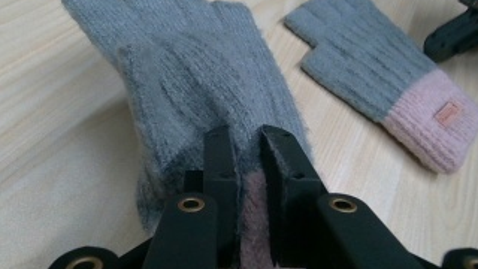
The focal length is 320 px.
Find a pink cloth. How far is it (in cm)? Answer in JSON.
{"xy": [435, 120], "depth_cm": 21.1}
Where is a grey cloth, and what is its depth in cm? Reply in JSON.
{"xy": [366, 62], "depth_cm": 22.8}
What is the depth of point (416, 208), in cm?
19.0
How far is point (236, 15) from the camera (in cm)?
16.6
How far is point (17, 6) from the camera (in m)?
0.185
